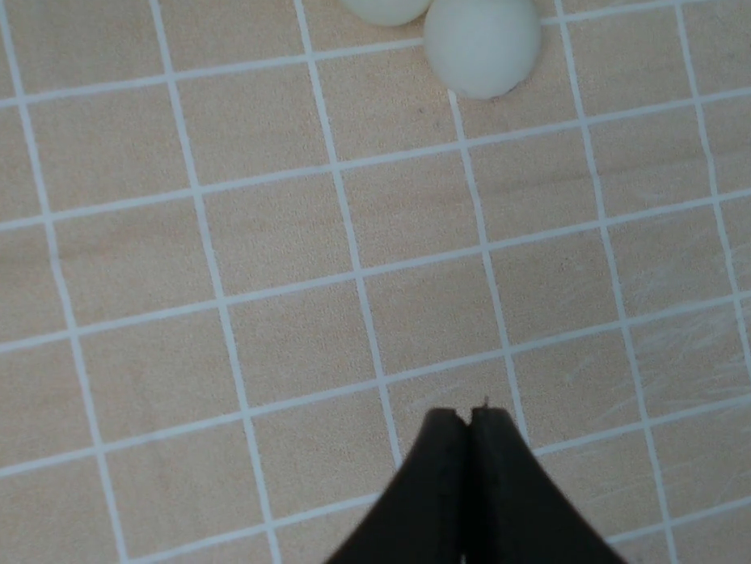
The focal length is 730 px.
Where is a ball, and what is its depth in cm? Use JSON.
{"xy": [482, 27], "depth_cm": 23.3}
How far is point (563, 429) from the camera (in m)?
0.273
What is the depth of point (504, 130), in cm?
27.0
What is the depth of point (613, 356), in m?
0.277
